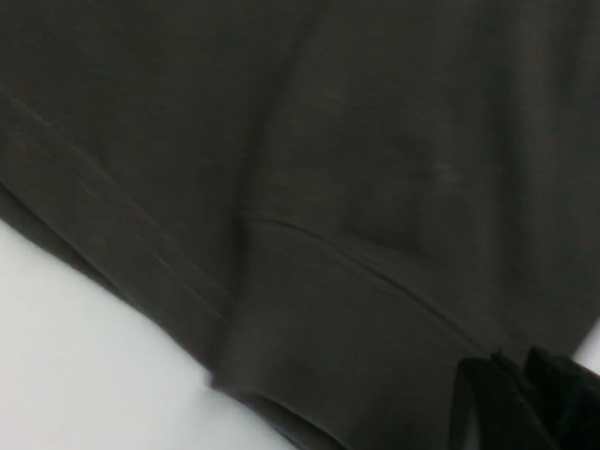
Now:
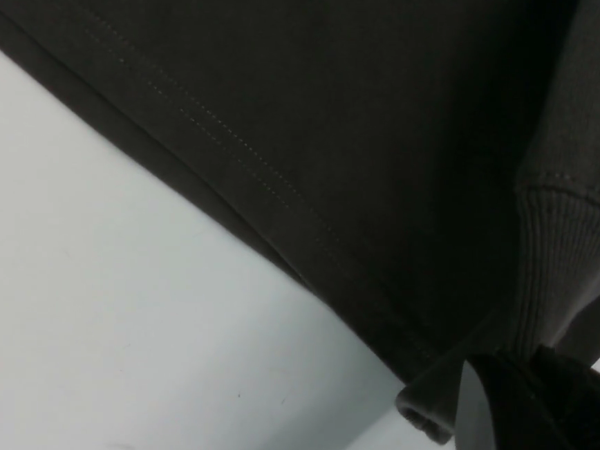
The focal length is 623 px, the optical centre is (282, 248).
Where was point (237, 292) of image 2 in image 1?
[93, 357]
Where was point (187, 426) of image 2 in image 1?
out of view
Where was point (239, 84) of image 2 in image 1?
[75, 82]
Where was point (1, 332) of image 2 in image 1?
out of view
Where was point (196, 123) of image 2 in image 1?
[21, 134]
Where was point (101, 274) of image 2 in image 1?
out of view
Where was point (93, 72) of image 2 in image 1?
out of view
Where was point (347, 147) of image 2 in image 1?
[223, 156]
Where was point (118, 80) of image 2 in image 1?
out of view
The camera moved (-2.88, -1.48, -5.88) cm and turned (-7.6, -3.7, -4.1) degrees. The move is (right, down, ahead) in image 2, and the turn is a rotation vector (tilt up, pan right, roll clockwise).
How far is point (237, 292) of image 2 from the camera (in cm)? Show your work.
In image 1: (93, 357)
Lens distortion: small
Corrected for the turn = (93, 357) rotated by (7.6, 3.7, 4.1) degrees = (134, 260)
Shift in x = 134 − 237 = -103 px
Pixels from centre = 134 − 282 = -148 px
Depth = (focal length × move right − pixels from centre × move ahead) / shift = (623 × (-2.88) − (-148) × (-5.88)) / (-103) = (-1794.24 − 870.24) / (-103) = -2664.48 / (-103) = 25.9 cm
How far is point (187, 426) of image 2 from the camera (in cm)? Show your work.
In image 1: out of view, so can't triangulate
Depth ≈ 27.2 cm
